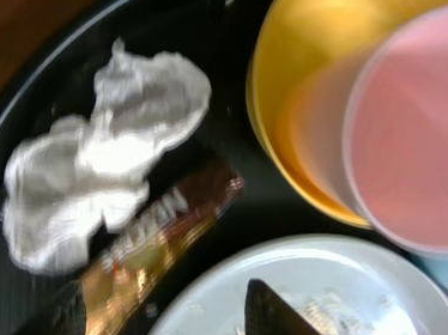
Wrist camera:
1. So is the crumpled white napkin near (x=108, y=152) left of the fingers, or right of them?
Looks like left.
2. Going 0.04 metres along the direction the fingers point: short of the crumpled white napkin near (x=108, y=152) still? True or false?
True
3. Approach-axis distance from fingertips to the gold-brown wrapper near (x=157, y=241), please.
Something like 3.4 inches.
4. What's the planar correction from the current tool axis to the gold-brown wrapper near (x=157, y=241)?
You'd move 0.2 inches left and 1.9 inches down.
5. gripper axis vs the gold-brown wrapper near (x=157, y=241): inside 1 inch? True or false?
False
